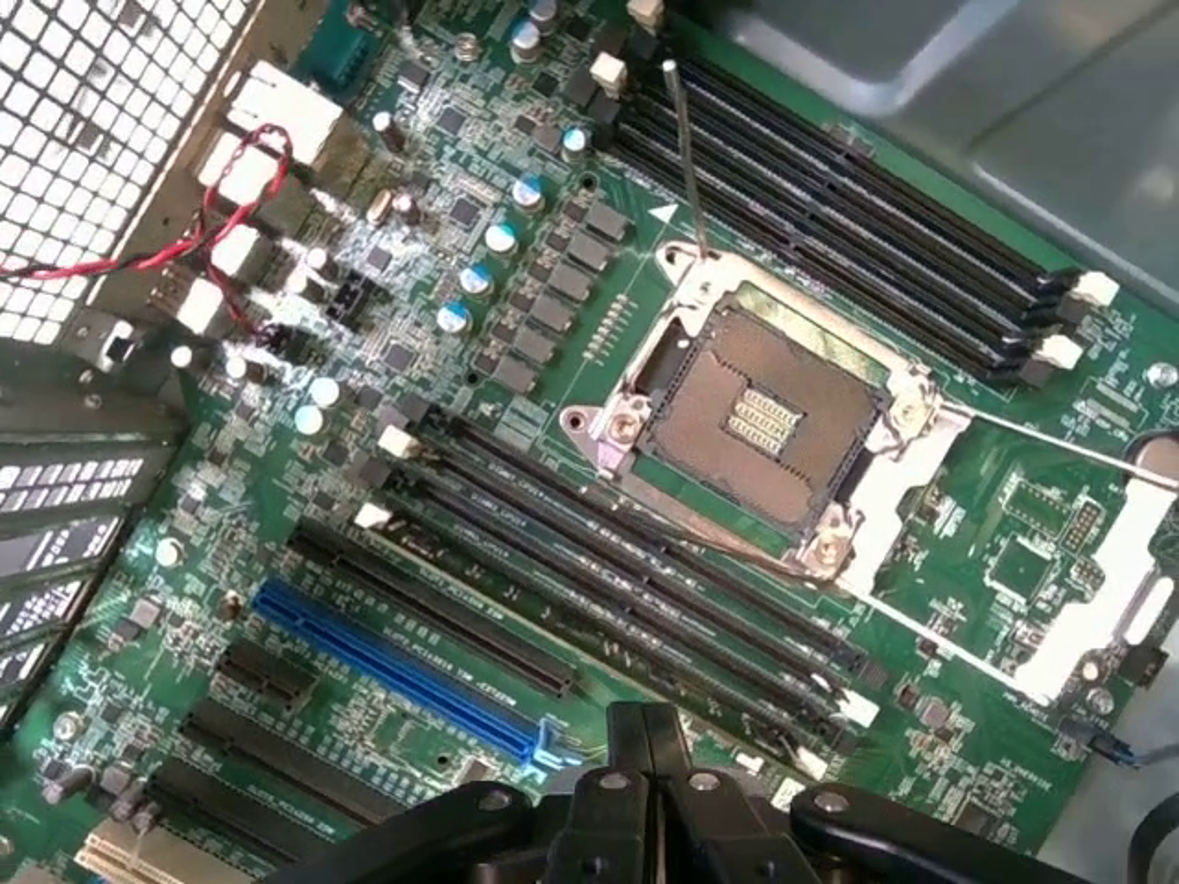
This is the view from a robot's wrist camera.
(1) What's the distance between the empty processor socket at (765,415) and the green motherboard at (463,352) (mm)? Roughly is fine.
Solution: approximately 91 mm
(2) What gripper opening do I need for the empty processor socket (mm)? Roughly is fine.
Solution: approximately 57 mm
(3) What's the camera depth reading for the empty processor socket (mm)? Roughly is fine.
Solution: approximately 216 mm
